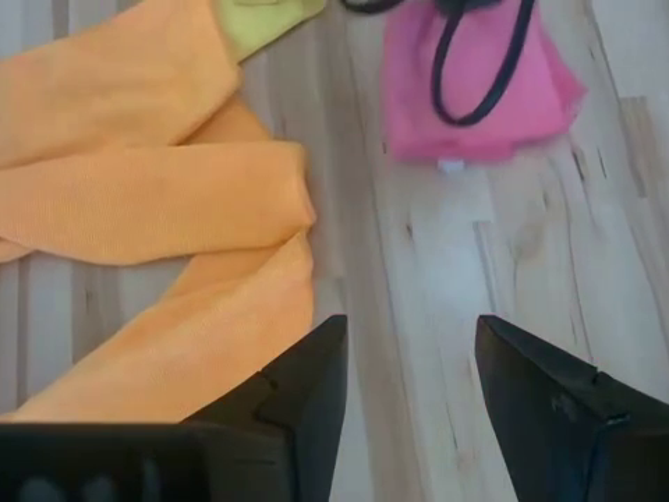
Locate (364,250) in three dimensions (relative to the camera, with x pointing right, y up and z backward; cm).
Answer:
(2.5, 0.1, -37.2)

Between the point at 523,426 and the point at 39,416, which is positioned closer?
the point at 523,426

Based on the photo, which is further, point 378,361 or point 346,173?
point 346,173

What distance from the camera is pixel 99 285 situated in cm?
38.3

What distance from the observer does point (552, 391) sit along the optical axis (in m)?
0.067

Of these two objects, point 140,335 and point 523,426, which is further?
point 140,335

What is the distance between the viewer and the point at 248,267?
370 millimetres

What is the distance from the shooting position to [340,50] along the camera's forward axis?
41.2 cm

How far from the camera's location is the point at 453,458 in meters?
0.333

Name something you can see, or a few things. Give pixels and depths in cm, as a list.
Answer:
- desk [577,264]: 35.5 cm

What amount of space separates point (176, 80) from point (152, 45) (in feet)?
0.144

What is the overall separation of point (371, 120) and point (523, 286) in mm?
191

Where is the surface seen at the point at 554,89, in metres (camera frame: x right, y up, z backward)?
(0.184, 0.135, -0.366)

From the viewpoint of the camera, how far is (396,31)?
1.256 feet

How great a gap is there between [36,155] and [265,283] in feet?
0.780

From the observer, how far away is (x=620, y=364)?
33.6 cm

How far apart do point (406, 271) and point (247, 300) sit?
128mm

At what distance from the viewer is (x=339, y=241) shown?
0.375 m
